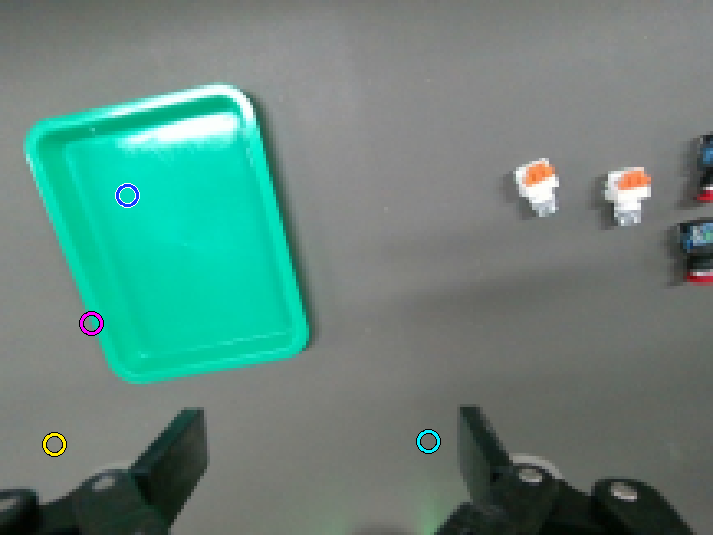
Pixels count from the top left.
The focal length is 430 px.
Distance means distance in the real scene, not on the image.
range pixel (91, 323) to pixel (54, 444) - 20.9 cm.
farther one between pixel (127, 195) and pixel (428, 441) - Pixel (428, 441).
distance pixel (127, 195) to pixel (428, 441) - 52.0 cm.
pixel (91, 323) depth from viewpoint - 57.0 cm.
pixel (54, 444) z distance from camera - 62.3 cm.
